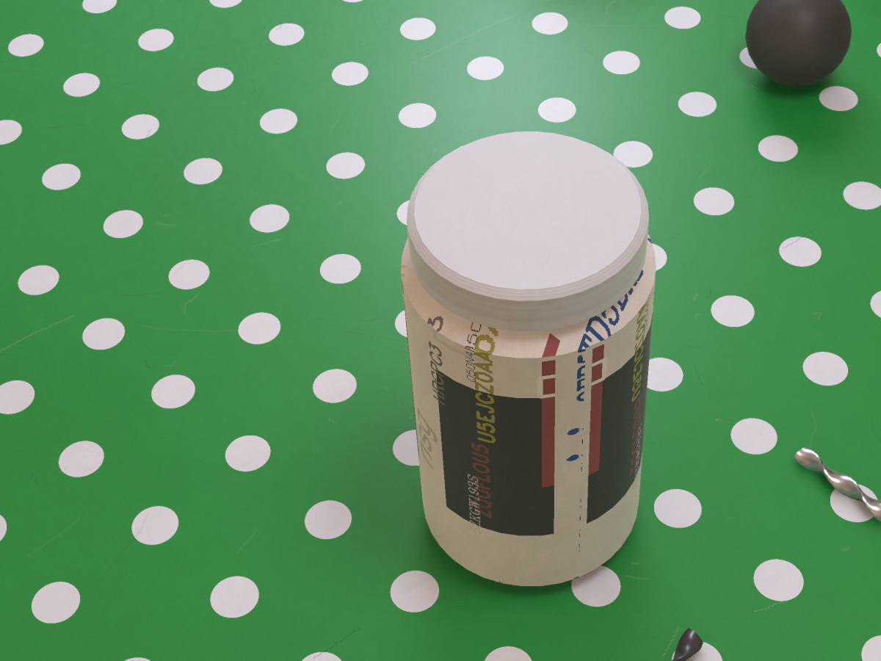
[request] For this image, is the camera closer to the ball @ 798,39 or not, when compared with the jar @ 529,352? Write 1 for yes and 0 for no.
[reply] 0
[request] What is the distance between the camera and the surface at 762,649? Round it. Reply in plain English.
[reply] The surface at 762,649 sits 18 in from the camera.
[request] Is the surface at 41,78 in front of the surface at 636,417, as seen from the camera? Write 1 for yes and 0 for no.
[reply] 0
[request] Along the viewing direction, how far away is the surface at 792,245? Round it. Reply in plain English.
[reply] The z-distance from the camera to the surface at 792,245 is 23 in.
